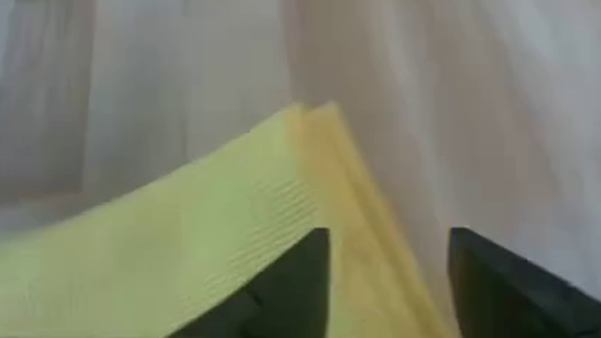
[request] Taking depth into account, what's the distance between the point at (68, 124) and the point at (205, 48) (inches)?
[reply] 2.5 inches
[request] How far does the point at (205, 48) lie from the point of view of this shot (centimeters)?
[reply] 19.7 centimeters
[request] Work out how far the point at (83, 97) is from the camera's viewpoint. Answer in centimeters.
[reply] 20.4 centimeters
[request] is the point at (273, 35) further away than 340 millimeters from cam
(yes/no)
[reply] no
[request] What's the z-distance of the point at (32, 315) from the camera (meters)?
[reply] 0.168 meters
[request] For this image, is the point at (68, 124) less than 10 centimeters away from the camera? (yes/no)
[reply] no
